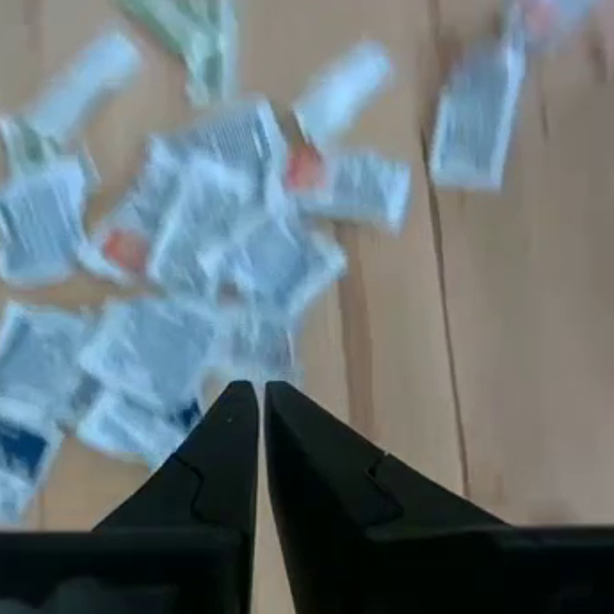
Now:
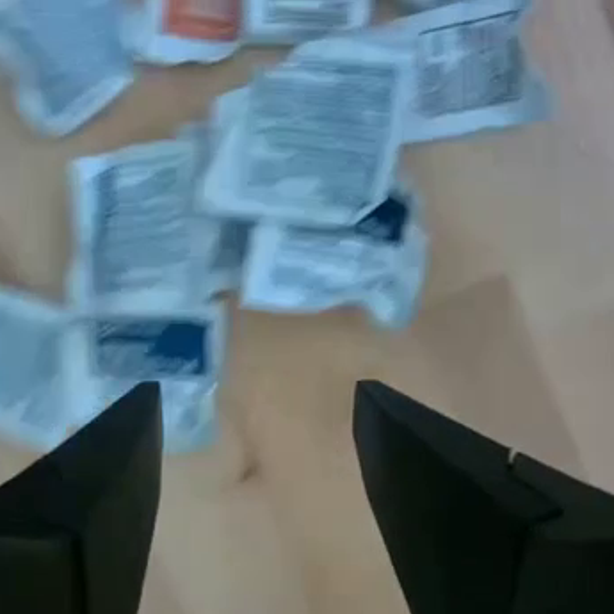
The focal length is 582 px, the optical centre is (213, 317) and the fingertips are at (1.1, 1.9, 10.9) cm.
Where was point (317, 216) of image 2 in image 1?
[144, 395]
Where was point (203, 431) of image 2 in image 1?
[17, 518]
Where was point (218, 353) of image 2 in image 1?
[47, 465]
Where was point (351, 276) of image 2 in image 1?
[153, 446]
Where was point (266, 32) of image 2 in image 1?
[156, 281]
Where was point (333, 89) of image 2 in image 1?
[178, 326]
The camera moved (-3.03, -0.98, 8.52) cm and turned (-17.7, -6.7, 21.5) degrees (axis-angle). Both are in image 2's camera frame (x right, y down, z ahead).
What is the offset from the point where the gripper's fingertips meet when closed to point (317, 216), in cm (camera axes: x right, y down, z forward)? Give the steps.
In image 1: (144, 395)
Lens distortion: small
Corrected for the turn = (144, 395) rotated by (17.7, 6.7, -21.5) degrees = (211, 225)
Disparity in x = 211 - 317 = -106 px
Pixels from centre = 211 - 213 = -2 px
Depth = (focal length * move right - pixels from centre * move ahead) / disparity = (582 * (-3.03) - (-2) * 8.52) / (-106) = (-1763.46 - (-17.04)) / (-106) = -1746.42 / (-106) = 16.5 cm
Right of the camera = (x - centre x) * depth / focal length = (317 - 213) * 16.5 / 582 = 2.9 cm
Down from the camera = (y - centre y) * depth / focal length = (216 - 317) * 16.5 / 582 = -2.9 cm
From the fingertips = (right, down, depth) - fingertips = (2.9, -2.9, 16.5) - (1.1, 1.9, 10.9) = (1.8, -4.8, 5.6) cm
Between the fingers? no
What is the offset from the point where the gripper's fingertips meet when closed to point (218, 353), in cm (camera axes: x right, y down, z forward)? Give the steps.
In image 1: (47, 465)
Lens distortion: small
Corrected for the turn = (47, 465) rotated by (17.7, 6.7, -21.5) degrees = (152, 320)
Disparity in x = 152 - 218 = -66 px
Pixels from centre = 152 - 213 = -61 px
Depth = (focal length * move right - pixels from centre * move ahead) / disparity = (582 * (-3.03) - (-61) * 8.52) / (-66) = (-1763.46 - (-519.72)) / (-66) = -1243.74 / (-66) = 18.8 cm
Right of the camera = (x - centre x) * depth / focal length = (218 - 213) * 18.8 / 582 = 0.2 cm
Down from the camera = (y - centre y) * depth / focal length = (353 - 317) * 18.8 / 582 = 1.2 cm
From the fingertips = (right, down, depth) - fingertips = (0.2, 1.2, 18.8) - (1.1, 1.9, 10.9) = (-0.9, -0.7, 7.9) cm
Between the fingers? no
